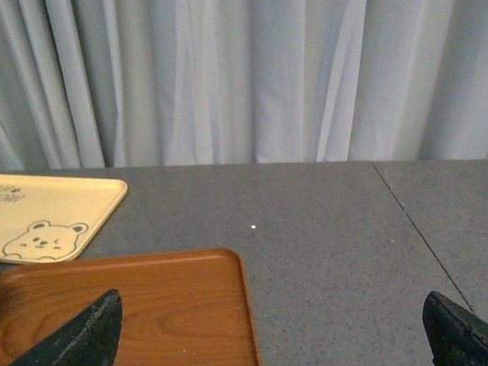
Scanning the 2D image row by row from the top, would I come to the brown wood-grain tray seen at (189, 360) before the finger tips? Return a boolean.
false
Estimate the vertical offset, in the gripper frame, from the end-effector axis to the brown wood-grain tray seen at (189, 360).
down by 225 mm
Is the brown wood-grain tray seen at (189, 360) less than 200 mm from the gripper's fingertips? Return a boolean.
false
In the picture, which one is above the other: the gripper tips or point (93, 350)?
the gripper tips
